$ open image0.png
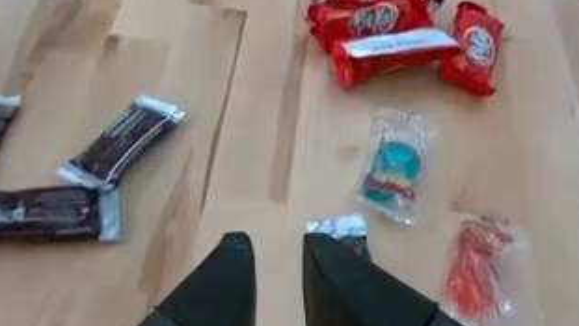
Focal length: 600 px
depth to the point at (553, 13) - 46.0 centimetres
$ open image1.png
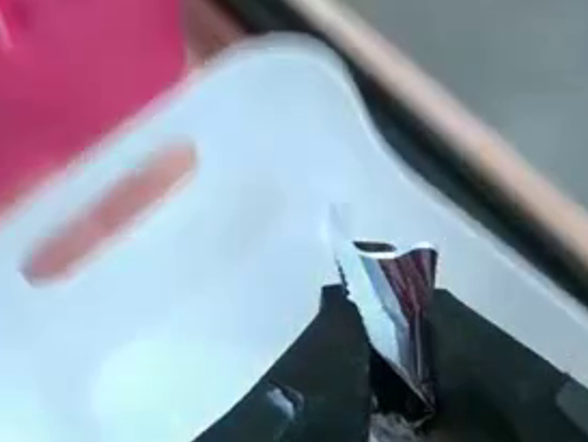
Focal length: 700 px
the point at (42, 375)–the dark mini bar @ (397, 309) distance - 14.8 centimetres
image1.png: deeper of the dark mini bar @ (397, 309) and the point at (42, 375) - the point at (42, 375)
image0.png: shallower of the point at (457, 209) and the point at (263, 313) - the point at (263, 313)
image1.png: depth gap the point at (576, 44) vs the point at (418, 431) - 125.3 centimetres
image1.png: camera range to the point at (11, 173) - 26.9 centimetres
